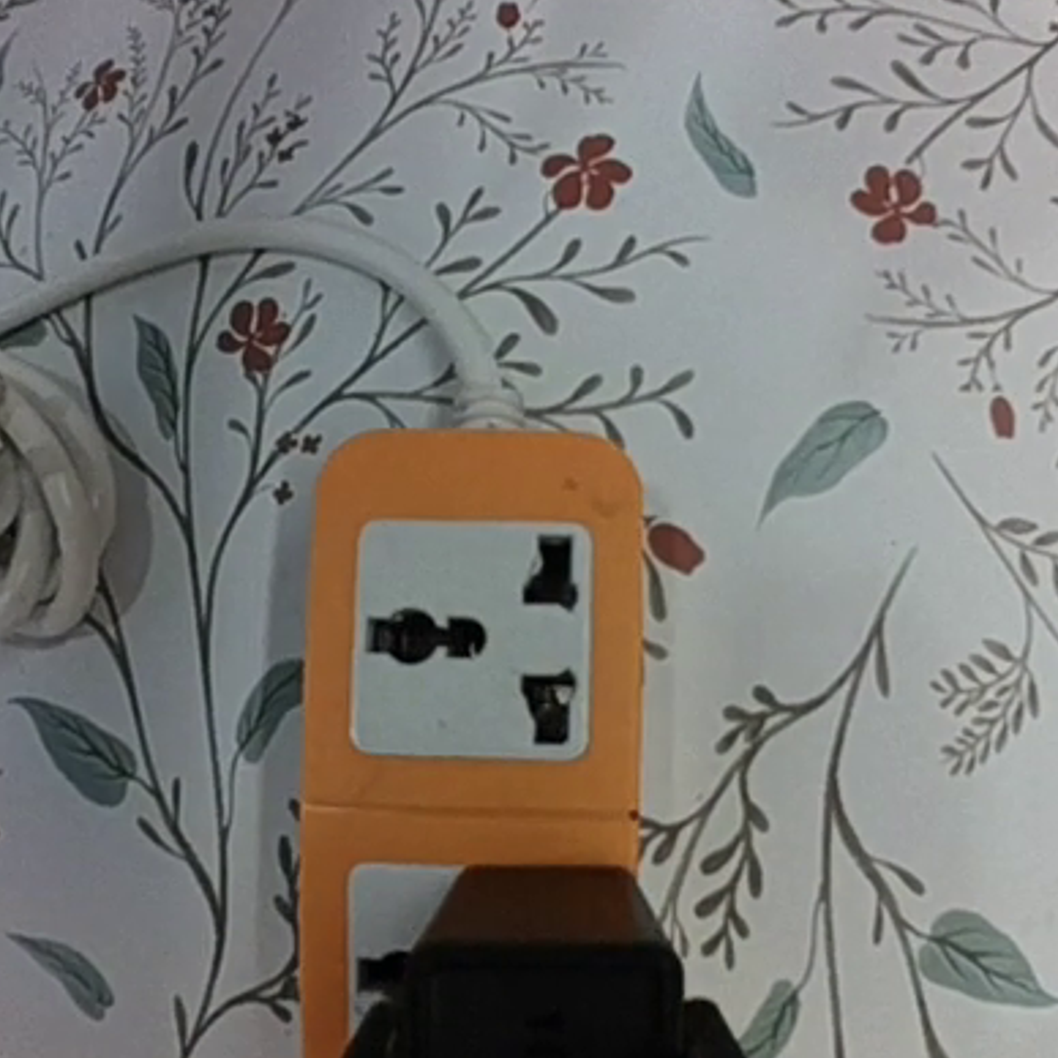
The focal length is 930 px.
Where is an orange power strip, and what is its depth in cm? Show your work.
Pixel: (470, 473)
Edge pixels: (304, 771), (639, 771)
Size in pixels = 639 − 304 = 335 px
Real size ≈ 4.8 cm
Distance from the camera = focal length × real size ÷ size in pixels = 930 × 4.8 ÷ 335 = 13.3 cm
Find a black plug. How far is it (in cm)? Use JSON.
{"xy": [524, 1004], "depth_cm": 7.8}
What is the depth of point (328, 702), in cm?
13.0
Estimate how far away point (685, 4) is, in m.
0.182
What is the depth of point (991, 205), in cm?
17.0
